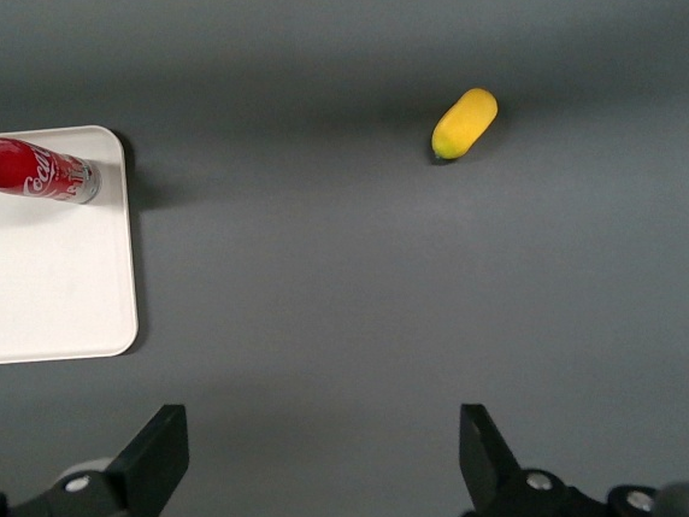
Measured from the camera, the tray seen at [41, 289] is 0.548 metres away.
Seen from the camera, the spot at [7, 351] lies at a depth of 0.550 metres.
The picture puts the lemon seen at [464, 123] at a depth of 0.482 metres.
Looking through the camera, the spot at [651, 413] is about 0.534 metres away.
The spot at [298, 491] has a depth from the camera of 0.547 metres.
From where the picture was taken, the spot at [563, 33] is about 0.525 metres away.
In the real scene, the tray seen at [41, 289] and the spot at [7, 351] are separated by 0.084 metres, point to point.
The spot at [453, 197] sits 0.533 metres from the camera.
